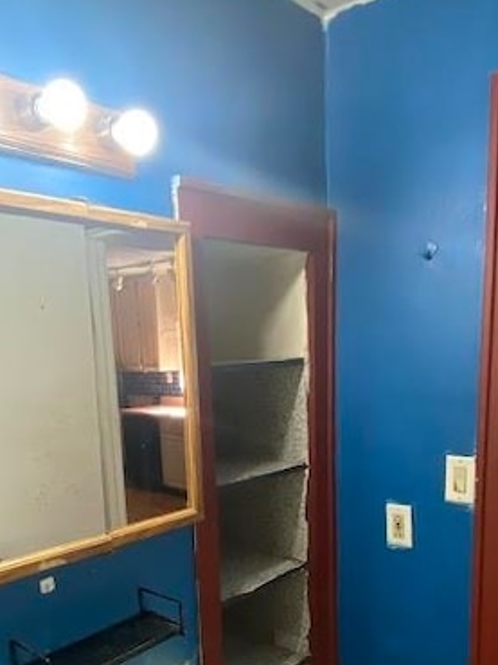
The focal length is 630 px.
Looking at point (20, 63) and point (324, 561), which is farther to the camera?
point (324, 561)

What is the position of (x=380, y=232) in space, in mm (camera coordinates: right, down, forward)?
(329, -224, 1687)

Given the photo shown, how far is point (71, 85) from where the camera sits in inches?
46.0

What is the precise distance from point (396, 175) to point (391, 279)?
0.24 m

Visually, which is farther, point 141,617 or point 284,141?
point 284,141

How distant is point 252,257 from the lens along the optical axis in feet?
5.97

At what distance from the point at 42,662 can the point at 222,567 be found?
73 centimetres

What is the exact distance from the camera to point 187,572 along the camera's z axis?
1375 millimetres

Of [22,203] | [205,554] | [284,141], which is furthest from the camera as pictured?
[284,141]

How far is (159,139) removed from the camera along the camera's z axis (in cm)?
138

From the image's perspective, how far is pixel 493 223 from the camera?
58.2 inches

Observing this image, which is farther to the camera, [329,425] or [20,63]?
[329,425]

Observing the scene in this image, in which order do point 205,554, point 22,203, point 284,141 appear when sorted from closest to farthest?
point 22,203, point 205,554, point 284,141

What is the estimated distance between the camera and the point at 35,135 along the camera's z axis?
1.16 metres

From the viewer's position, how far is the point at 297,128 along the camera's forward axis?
5.67 feet

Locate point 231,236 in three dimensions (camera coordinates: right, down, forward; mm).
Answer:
(-41, -193, 1500)

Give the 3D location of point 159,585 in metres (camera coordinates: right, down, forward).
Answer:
(-0.20, 0.56, 1.31)

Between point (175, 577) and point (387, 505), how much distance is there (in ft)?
2.05

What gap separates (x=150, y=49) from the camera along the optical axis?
1388 mm

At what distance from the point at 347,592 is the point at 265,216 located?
105cm

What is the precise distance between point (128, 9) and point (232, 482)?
3.25ft

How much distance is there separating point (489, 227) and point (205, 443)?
2.58 feet

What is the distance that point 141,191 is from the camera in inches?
52.8
